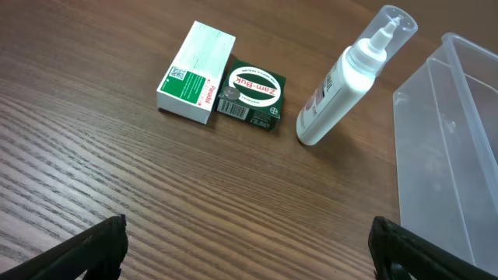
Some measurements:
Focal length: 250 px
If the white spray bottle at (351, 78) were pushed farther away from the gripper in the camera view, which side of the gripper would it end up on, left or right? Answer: Right
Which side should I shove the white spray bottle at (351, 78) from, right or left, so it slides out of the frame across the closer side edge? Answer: Left
